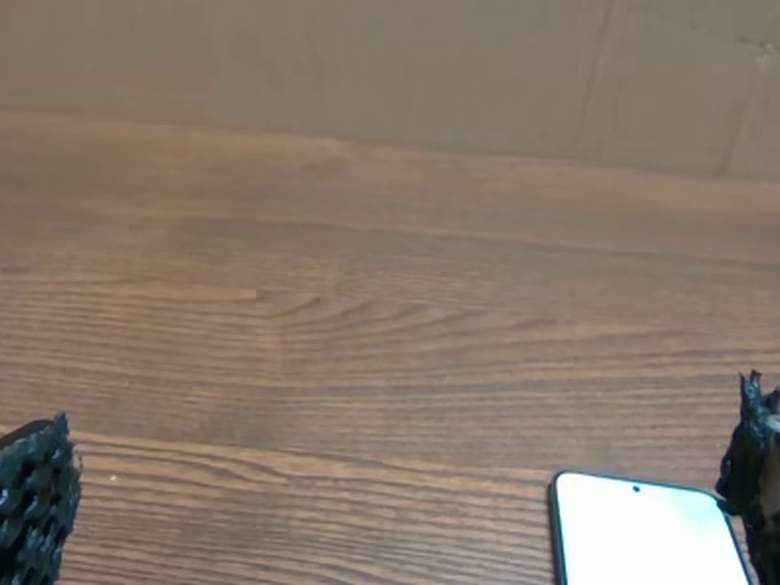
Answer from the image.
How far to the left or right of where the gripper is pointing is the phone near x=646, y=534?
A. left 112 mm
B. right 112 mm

B

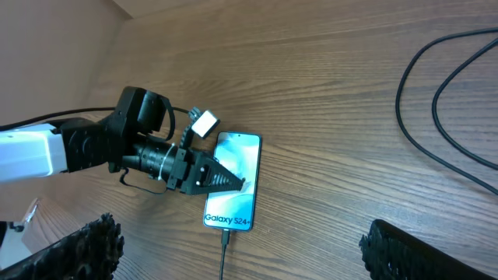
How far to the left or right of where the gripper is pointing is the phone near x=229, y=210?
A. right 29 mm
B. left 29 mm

B

